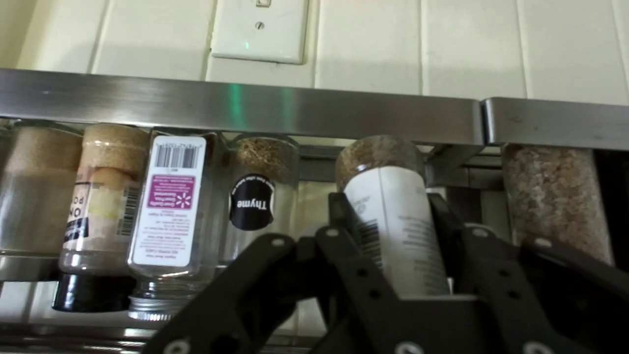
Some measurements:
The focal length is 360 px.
Estimate depth: point <552, 195>. Answer: Around 17.4 centimetres.
Point <323, 59>: less than 44 centimetres from camera? (Y/N) Answer: Y
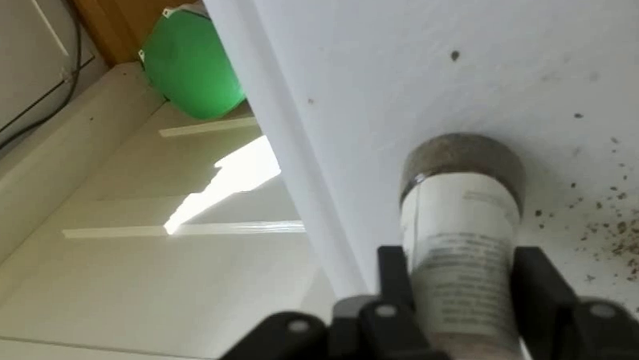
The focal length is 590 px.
Estimate depth: point <319, 196>. Answer: Around 26.3 centimetres.
Point <600, 209>: less than 13 centimetres from camera? (Y/N) Answer: N
